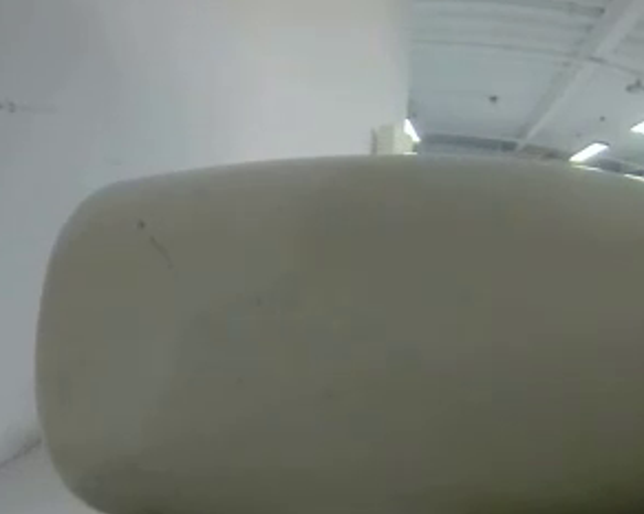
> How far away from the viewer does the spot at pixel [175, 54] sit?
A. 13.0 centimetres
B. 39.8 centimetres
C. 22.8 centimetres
B. 39.8 centimetres
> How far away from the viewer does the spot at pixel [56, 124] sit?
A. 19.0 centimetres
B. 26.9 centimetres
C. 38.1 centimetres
B. 26.9 centimetres
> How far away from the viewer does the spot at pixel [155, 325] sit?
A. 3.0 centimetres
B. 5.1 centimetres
B. 5.1 centimetres
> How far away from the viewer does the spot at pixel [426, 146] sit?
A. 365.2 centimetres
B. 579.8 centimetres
B. 579.8 centimetres
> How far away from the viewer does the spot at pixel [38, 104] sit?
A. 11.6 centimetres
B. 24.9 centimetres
B. 24.9 centimetres
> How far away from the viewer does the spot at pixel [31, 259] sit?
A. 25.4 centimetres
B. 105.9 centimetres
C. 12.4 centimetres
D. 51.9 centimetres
A. 25.4 centimetres
